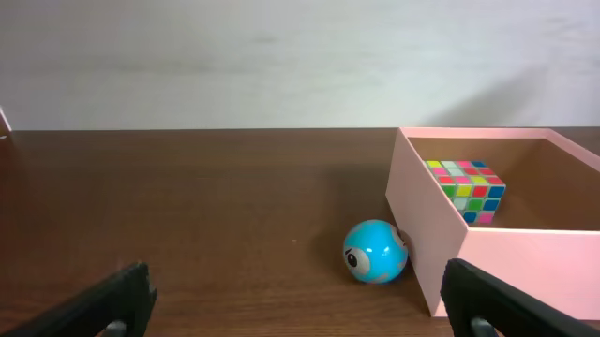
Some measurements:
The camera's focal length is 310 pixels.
(1) need to line the fingers up with the multicoloured puzzle cube, which way, left or right?
Solution: right
(2) need to line the fingers up with the blue ball, which way, left or right?
Solution: right
(3) How far from the camera would you say the blue ball is?
Solution: 26.4 cm
(4) Is the multicoloured puzzle cube still farther away than 14 cm along the line the tool tip is pointing? True or false?
Solution: true
